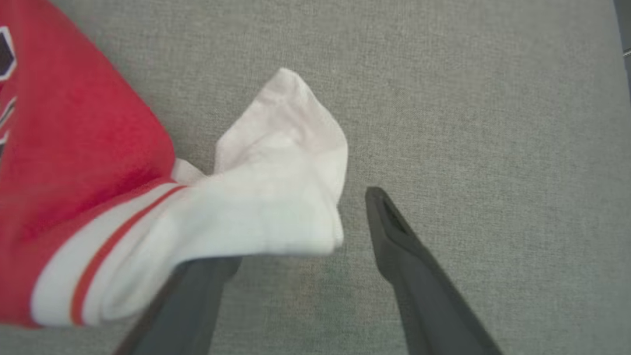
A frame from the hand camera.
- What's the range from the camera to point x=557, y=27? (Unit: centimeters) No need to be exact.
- Approximately 21 centimeters.
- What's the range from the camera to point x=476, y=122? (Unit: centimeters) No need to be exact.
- Approximately 18 centimeters.
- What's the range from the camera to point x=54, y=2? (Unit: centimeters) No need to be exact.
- Approximately 14 centimeters.
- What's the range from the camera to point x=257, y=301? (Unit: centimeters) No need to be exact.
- Approximately 15 centimeters.
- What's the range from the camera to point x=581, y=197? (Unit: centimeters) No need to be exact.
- Approximately 19 centimeters.
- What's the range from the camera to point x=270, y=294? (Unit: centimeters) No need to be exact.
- Approximately 15 centimeters.
